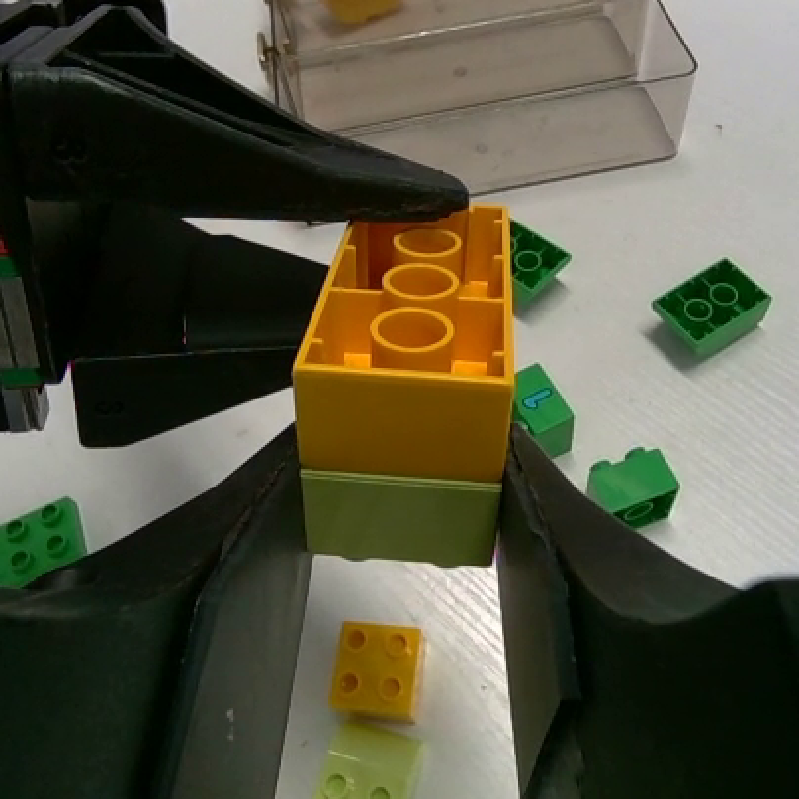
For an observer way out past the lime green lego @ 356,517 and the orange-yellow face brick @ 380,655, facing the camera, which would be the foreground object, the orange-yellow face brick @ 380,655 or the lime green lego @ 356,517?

The orange-yellow face brick

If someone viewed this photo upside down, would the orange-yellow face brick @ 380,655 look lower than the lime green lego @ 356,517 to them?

No

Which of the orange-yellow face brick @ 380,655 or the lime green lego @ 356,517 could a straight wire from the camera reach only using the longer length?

The orange-yellow face brick

